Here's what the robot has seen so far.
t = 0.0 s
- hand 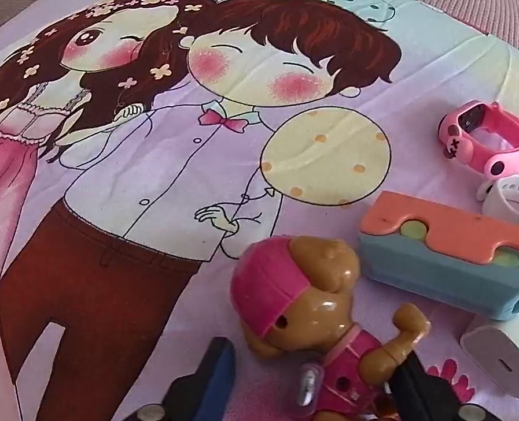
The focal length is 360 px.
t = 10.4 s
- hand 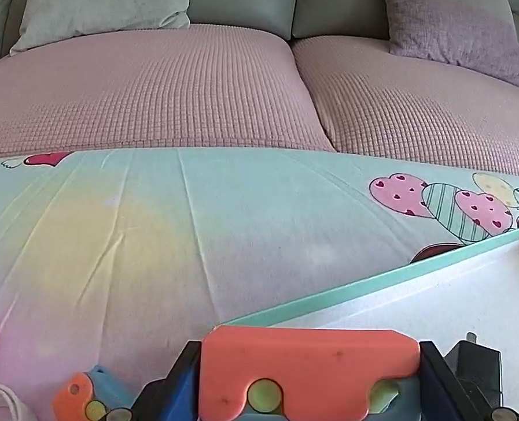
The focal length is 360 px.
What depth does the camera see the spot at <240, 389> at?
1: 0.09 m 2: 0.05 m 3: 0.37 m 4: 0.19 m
1
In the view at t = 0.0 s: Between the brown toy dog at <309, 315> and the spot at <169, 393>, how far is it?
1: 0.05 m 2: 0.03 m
1
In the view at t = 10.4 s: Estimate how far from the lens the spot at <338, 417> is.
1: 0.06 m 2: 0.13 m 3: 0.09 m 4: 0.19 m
3
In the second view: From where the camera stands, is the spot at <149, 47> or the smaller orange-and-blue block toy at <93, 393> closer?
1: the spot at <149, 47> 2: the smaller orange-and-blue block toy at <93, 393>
2
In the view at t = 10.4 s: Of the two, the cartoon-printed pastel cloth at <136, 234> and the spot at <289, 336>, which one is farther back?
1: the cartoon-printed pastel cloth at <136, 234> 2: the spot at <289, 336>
1
